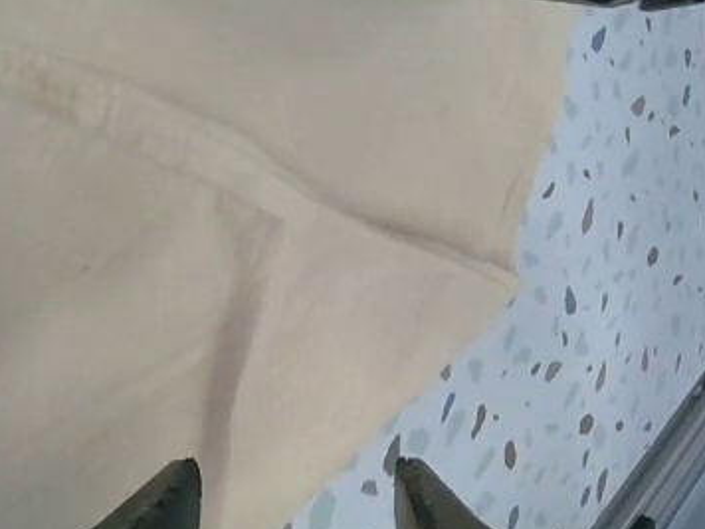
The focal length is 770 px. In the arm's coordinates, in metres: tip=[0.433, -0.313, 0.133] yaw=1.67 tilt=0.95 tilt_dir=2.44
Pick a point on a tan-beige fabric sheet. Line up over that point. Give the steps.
Tan-beige fabric sheet: pixel (88, 189)
Going straight down, the gripper lands at: (31, 355)
Offset right in the image ~ 0.022 m
Offset up in the image ~ 0.048 m
Image right, in the arm's axes = (cos(yaw), sin(yaw)) = (cos(1.67), sin(1.67)) = (-0.099, 0.995)
Image up, in the arm's axes = (-sin(yaw), cos(yaw)) = (-0.995, -0.099)
Move = offset right * image right + offset up * image up = 0.022 * (-0.099, 0.995) + 0.048 * (-0.995, -0.099) = (-0.050, 0.017) m
New position = tip + move = (0.433, -0.313) + (-0.050, 0.017) = (0.383, -0.296) m
Length of the move = sqrt((-0.050)**2 + 0.017**2) = 0.053 m
Lined up before moving (within 0.02 m)? 0.053 >= 0.02, so no
